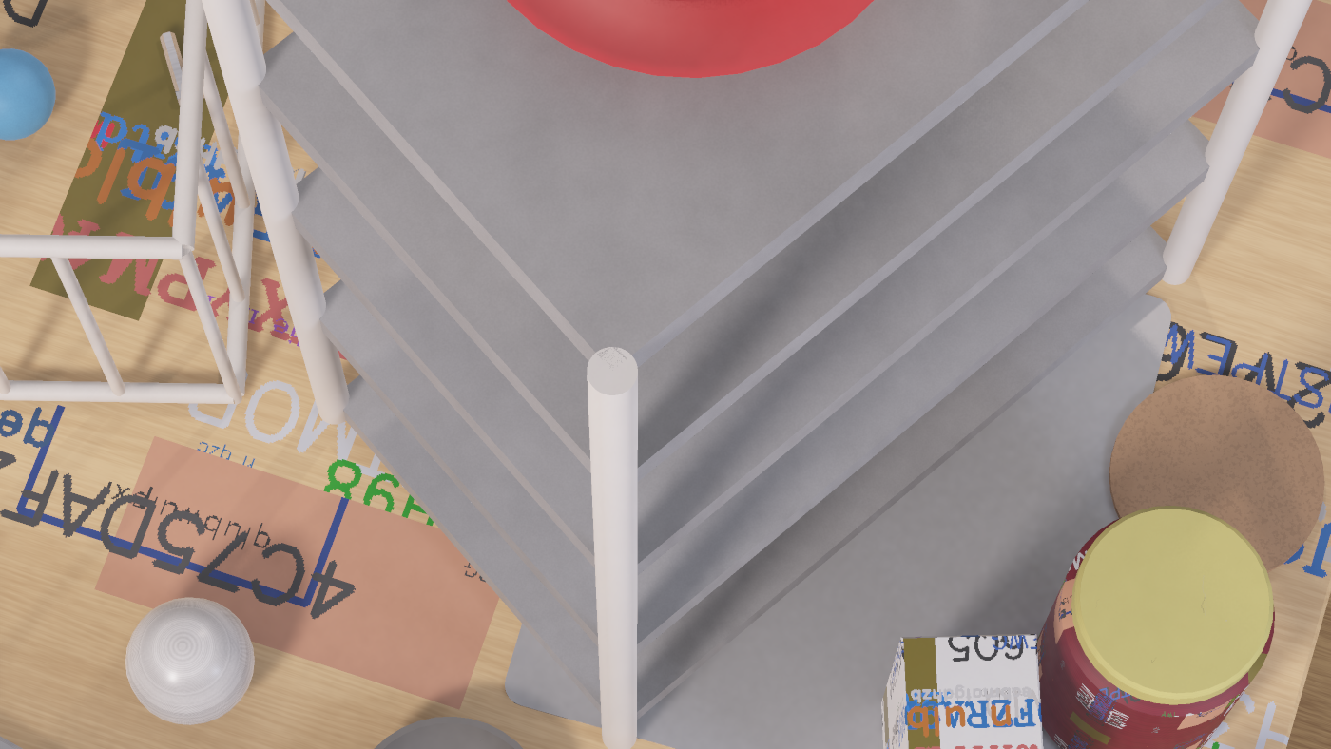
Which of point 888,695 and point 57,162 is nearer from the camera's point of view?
point 888,695

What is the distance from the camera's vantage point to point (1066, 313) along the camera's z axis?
5.484 ft

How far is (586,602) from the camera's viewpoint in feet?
4.900

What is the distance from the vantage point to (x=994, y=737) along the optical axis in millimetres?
1496

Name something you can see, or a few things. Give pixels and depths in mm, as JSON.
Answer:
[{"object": "coaster", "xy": [1223, 461], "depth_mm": 1663}]

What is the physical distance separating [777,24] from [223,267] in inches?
21.82

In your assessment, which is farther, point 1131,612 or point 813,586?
point 813,586

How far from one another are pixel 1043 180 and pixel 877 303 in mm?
83

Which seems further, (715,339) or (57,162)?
(57,162)

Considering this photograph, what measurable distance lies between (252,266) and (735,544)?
0.318 metres

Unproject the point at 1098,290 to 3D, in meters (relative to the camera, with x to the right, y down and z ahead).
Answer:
(0.201, -0.039, 1.675)

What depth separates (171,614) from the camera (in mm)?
1590

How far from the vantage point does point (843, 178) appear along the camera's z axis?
1.133m

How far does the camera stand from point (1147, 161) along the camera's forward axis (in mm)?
1555

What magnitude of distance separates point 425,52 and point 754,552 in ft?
1.386

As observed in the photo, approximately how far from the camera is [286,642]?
1.639 m

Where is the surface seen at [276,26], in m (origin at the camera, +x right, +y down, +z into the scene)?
(-0.186, -0.167, 1.731)

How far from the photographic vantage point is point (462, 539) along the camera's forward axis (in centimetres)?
163.6
